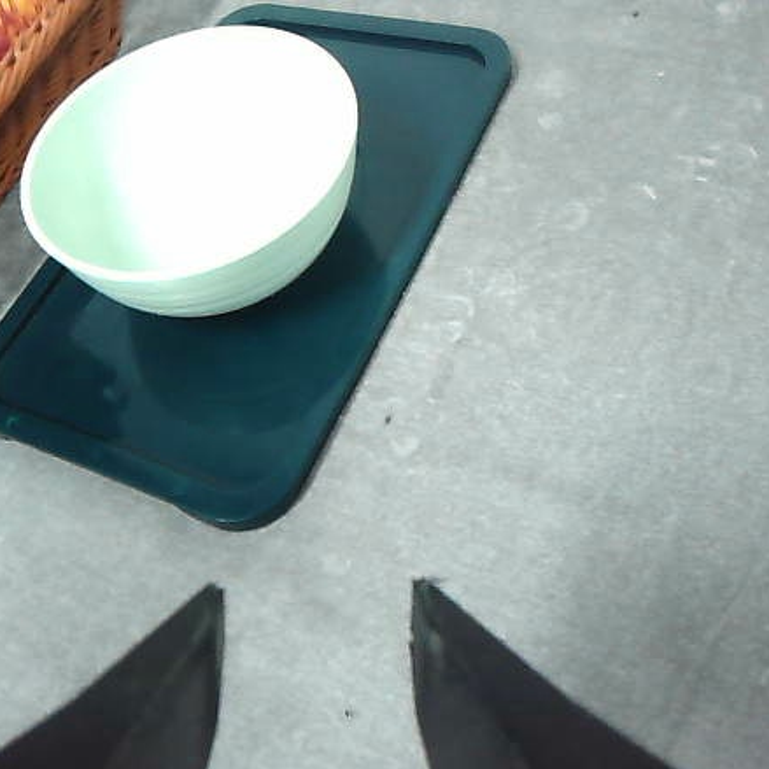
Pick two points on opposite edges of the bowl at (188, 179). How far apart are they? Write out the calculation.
Actual size ~ 13.1 cm
Opposite edges: (23, 171), (352, 171)
Apparent size = 352 - 23 = 329 px
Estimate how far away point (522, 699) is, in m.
0.087
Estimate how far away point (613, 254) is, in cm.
31.6
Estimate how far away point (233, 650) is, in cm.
27.1
